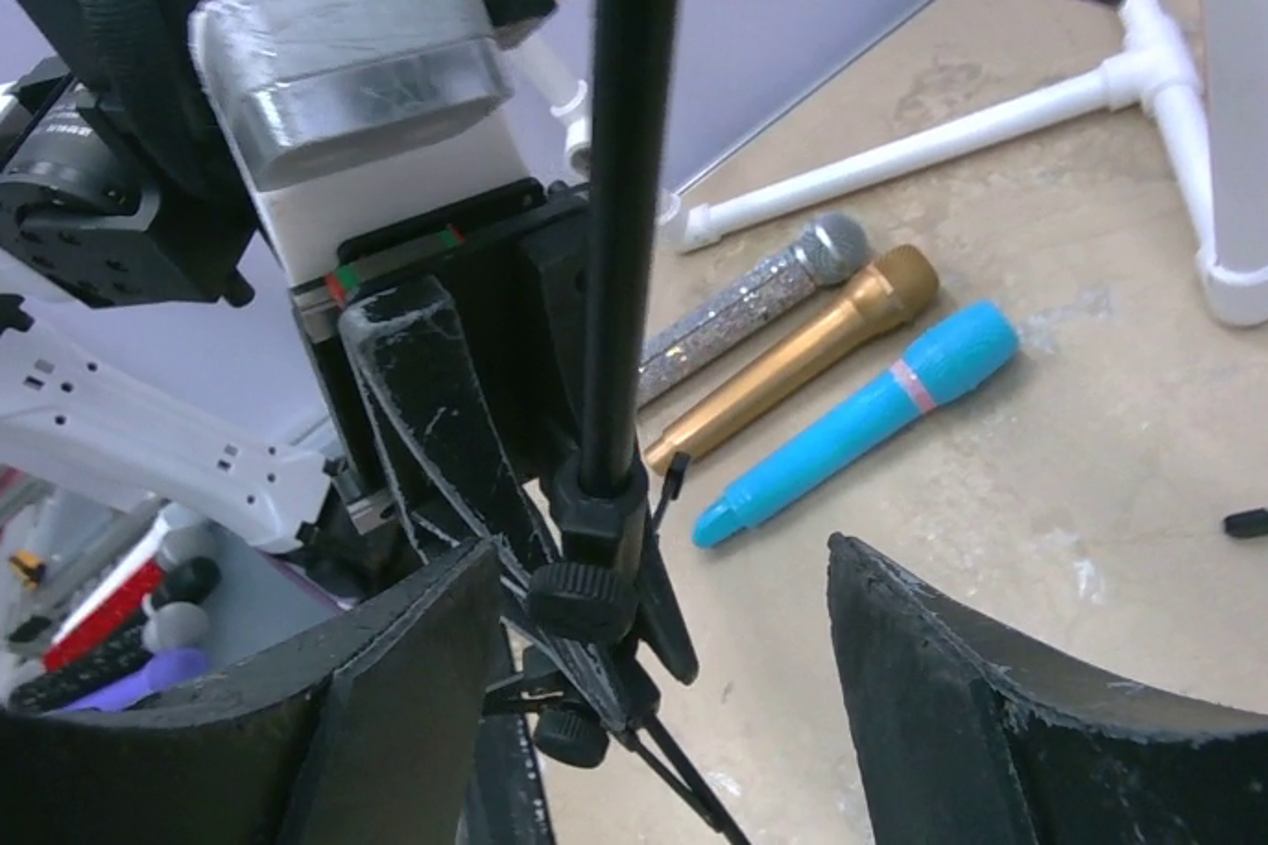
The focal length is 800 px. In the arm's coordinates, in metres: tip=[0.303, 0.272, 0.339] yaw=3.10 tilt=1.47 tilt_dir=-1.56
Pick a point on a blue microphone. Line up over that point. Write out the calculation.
Blue microphone: at (968, 345)
Spot straight below the gripper: (1018, 826)
Gap right in the image ≈ 0.043 m, after correcting for the viewing angle (in raw pixels, the point is left of the landing spot)
Gap up in the image ≈ 0.243 m
Image right, in the arm's axes = (cos(yaw), sin(yaw)) = (cos(3.10), sin(3.10)) = (-0.999, 0.042)
Image up, in the arm's axes = (-sin(yaw), cos(yaw)) = (-0.042, -0.999)
Move = gap right * image right + gap up * image up = 0.043 * (-0.999, 0.042) + 0.243 * (-0.042, -0.999) = (-0.053, -0.241) m
Target = tip + move = (0.303, 0.272) + (-0.053, -0.241) = (0.250, 0.031) m
Length of the move = sqrt((-0.053)^2 + (-0.241)^2) = 0.247 m
Lined up before moving (within 0.02 m)? 0.247 >= 0.02, so no
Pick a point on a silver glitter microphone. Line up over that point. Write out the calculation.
Silver glitter microphone: at (825, 255)
Spot straight below the gripper: (1018, 826)
Gap right in the image ≈ -0.029 m
Gap up in the image ≈ 0.357 m
Image right, in the arm's axes = (cos(yaw), sin(yaw)) = (cos(3.10), sin(3.10)) = (-0.999, 0.042)
Image up, in the arm's axes = (-sin(yaw), cos(yaw)) = (-0.042, -0.999)
Move = gap right * image right + gap up * image up = -0.029 * (-0.999, 0.042) + 0.357 * (-0.042, -0.999) = (0.014, -0.358) m
Target = tip + move = (0.303, 0.272) + (0.014, -0.358) = (0.317, -0.086) m
Length of the move = sqrt(0.014^2 + (-0.358)^2) = 0.358 m
Lined up before moving (within 0.02 m)? 0.358 >= 0.02, so no
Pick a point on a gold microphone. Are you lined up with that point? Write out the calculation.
Gold microphone: at (892, 290)
Spot straight below the gripper: (1018, 826)
Gap right in the image ≈ 0.009 m, after correcting for the viewing angle (in raw pixels, the point is left of the landing spot)
Gap up in the image ≈ 0.304 m
Image right, in the arm's axes = (cos(yaw), sin(yaw)) = (cos(3.10), sin(3.10)) = (-0.999, 0.042)
Image up, in the arm's axes = (-sin(yaw), cos(yaw)) = (-0.042, -0.999)
Move = gap right * image right + gap up * image up = 0.009 * (-0.999, 0.042) + 0.304 * (-0.042, -0.999) = (-0.022, -0.303) m
Target = tip + move = (0.303, 0.272) + (-0.022, -0.303) = (0.281, -0.031) m
Length of the move = sqrt((-0.022)^2 + (-0.303)^2) = 0.304 m
Lined up (within 0.02 m)? 0.304 >= 0.02, so no
